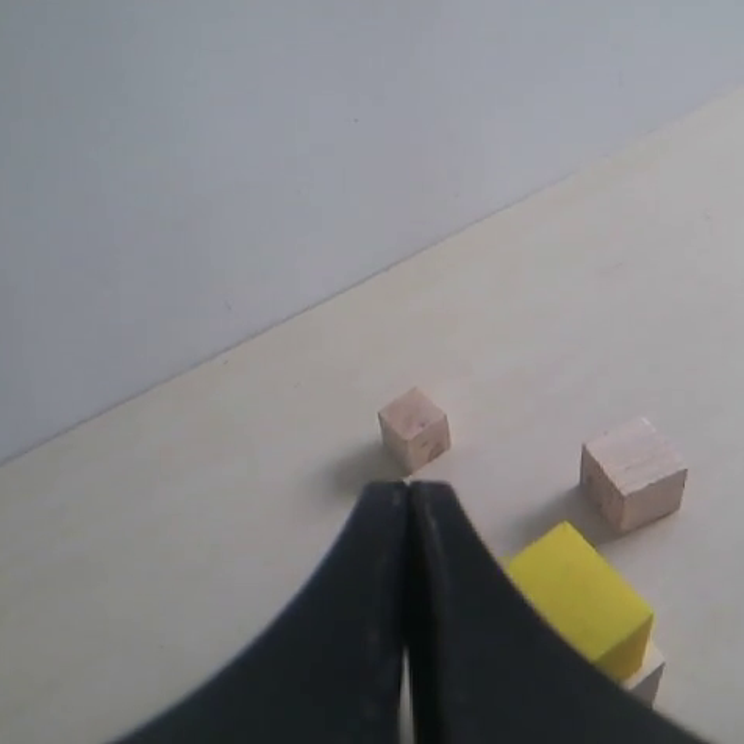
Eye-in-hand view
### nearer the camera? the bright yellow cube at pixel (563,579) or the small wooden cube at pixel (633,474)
The bright yellow cube is nearer.

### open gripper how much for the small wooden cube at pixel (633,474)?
Something like 6.8 cm.

